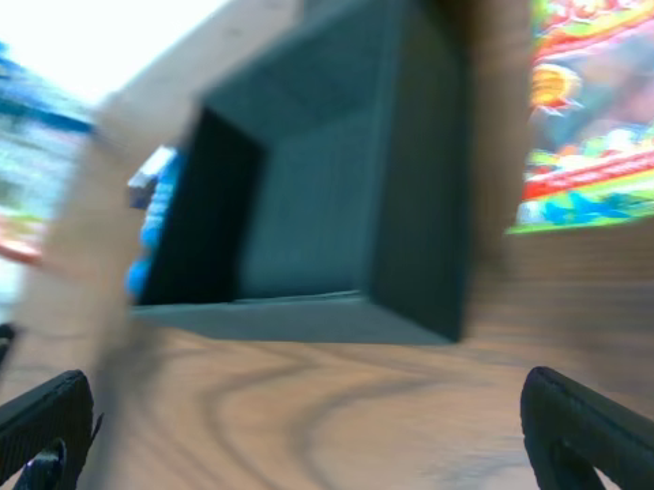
Q: nearer the camera? the point at (x=316, y=248) or the point at (x=450, y=109)
Answer in JSON.
A: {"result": "point at (x=450, y=109)"}
Q: The point at (x=450, y=177) to the point at (x=504, y=456), how far? Measure in millimetres. Roughly is fine. Answer in JSON.
A: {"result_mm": 134}
Q: How far is the point at (x=450, y=177) from me, looking through this camera? Measure in millimetres. Roughly is fine. Answer in JSON.
A: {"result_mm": 238}
Q: Of the point at (x=202, y=419) and the point at (x=491, y=362), is the latter farther from the camera? Answer in JSON.
A: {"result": false}
Q: Could you estimate how far the point at (x=504, y=456) is from the camera? Measure in millimetres. Roughly is fine. Answer in JSON.
A: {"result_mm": 186}
Q: Estimate the distance between the camera and the point at (x=393, y=89). Measure in millimetres. Roughly is fine. Answer in JSON.
A: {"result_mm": 203}
